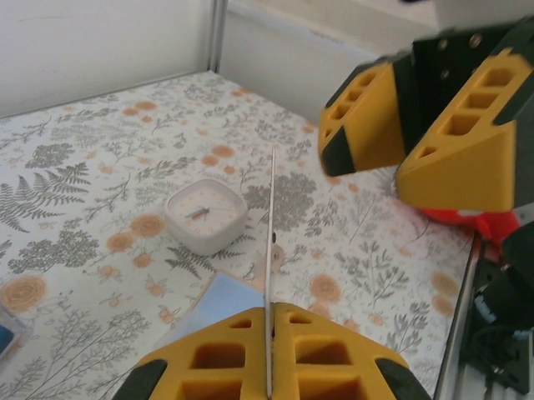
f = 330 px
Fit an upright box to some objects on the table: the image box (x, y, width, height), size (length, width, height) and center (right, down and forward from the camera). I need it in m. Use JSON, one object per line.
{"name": "white alarm clock", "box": [164, 178, 84, 78], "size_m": [0.096, 0.092, 0.045], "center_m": [-0.080, 0.025, 0.419]}

